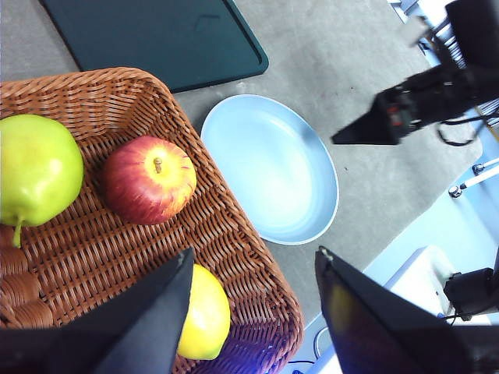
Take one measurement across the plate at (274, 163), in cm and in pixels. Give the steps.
Physical size ≈ 20.3 cm
Opposite edges: (235, 96), (318, 235)
Apparent size = √((318 − 235)² + (235 − 96)²) = 162 px
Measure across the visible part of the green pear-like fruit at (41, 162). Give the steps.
Physical size ≈ 7.9 cm
Opposite edges: (41, 116), (41, 224)
Apparent size = 224 − 116 = 108 px
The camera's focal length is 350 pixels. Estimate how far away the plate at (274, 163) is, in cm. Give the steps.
Distance from the camera = focal length × physical size / apparent size = 350 × 20.3 / 162 = 43.9 cm
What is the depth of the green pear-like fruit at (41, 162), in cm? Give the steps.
Distance from the camera = focal length × physical size / apparent size = 350 × 7.9 / 108 = 25.6 cm
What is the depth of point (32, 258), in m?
0.272
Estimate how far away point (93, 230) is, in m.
0.303
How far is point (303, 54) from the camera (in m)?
0.611
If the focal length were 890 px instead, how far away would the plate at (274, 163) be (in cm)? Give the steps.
Distance from the camera = focal length × physical size / apparent size = 890 × 20.3 / 162 = 111.5 cm
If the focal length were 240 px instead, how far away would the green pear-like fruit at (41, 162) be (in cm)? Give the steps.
Distance from the camera = focal length × physical size / apparent size = 240 × 7.9 / 108 = 17.6 cm
